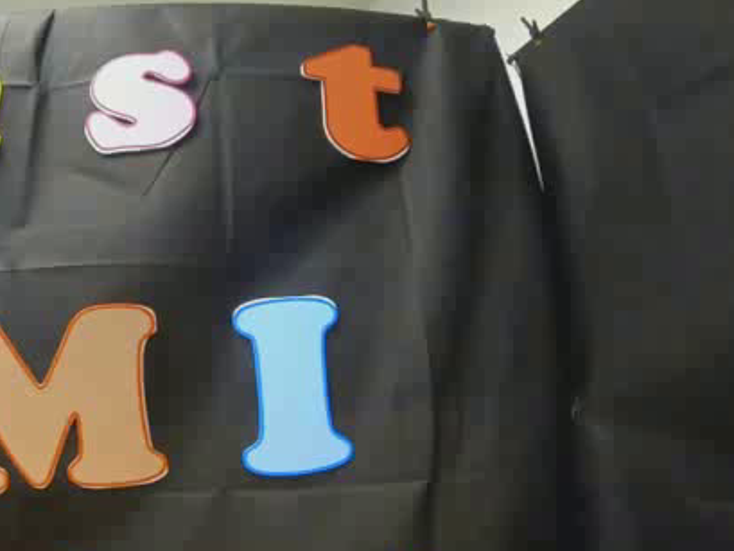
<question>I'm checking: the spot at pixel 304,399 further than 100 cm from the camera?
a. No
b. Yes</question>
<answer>a</answer>
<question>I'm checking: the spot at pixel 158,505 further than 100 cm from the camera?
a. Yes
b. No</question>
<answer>b</answer>
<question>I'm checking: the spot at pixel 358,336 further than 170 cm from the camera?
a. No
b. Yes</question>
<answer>a</answer>
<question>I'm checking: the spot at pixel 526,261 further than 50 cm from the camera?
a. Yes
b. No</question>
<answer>a</answer>
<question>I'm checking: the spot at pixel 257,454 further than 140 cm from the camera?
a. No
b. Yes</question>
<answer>a</answer>
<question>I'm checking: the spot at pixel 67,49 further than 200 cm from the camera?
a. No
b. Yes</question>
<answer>a</answer>
